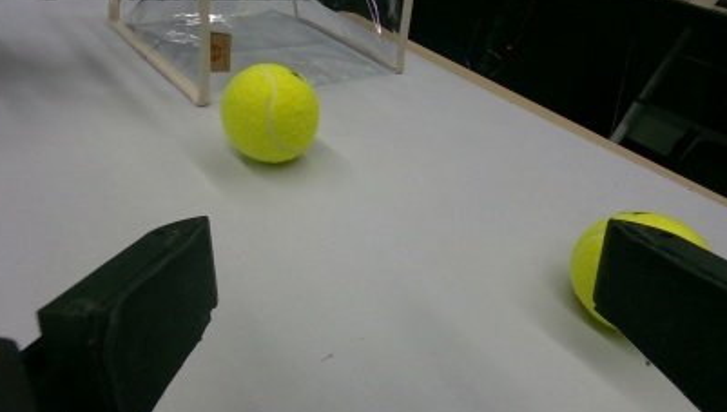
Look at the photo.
| the spot at pixel (619, 111) distance to camera | 158.9 cm |
| the spot at pixel (678, 75) distance to camera | 133.9 cm |
| the spot at pixel (180, 362) distance to camera | 7.2 cm |
| the spot at pixel (33, 97) distance to camera | 30.0 cm |
| the spot at pixel (568, 146) distance to camera | 40.5 cm |
